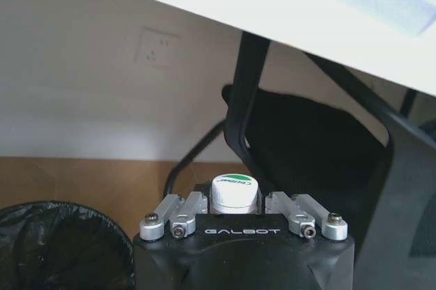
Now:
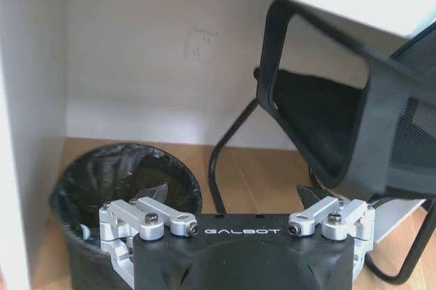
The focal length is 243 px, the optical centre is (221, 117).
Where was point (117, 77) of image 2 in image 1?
[41, 83]
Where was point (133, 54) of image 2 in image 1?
[62, 55]
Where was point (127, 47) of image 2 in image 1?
[53, 44]
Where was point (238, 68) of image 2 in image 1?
[204, 78]
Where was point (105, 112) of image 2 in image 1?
[26, 126]
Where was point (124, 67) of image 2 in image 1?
[51, 71]
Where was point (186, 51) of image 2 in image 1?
[137, 55]
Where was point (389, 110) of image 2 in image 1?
[412, 199]
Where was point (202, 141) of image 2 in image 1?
[158, 157]
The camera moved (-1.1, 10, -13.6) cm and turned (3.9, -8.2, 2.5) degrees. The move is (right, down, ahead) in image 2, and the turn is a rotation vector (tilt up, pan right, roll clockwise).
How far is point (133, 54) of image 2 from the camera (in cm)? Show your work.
Same point in image 1: (62, 55)
Lens distortion: small
With the camera's turn undone = (62, 55) rotated by (-3.9, 8.2, -2.5) degrees = (107, 82)
Disparity in y = 82 - 54 = 28 px
Pixels from centre = 82 - 117 = -35 px
Depth = (focal length * move down - pixels from centre * move ahead) / disparity = (243 * 10 - (-35) * (-13.6)) / 28 = (2430 - 476) / 28 = 1954 / 28 = 69.8 cm
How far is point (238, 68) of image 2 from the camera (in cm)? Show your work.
Same point in image 1: (204, 78)
Lens distortion: small
With the camera's turn undone = (204, 78) rotated by (-3.9, 8.2, -2.5) degrees = (238, 95)
Disparity in y = 95 - 68 = 27 px
Pixels from centre = 95 - 117 = -22 px
Depth = (focal length * move down - pixels from centre * move ahead) / disparity = (243 * 10 - (-22) * (-13.6)) / 27 = (2430 - 299.2) / 27 = 2130.8 / 27 = 78.9 cm
